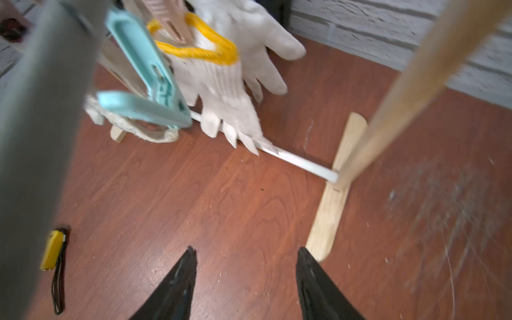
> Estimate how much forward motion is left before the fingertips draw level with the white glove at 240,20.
13.7 centimeters.
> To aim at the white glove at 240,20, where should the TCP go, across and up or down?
0.7 centimeters to the left / 11.9 centimeters up.
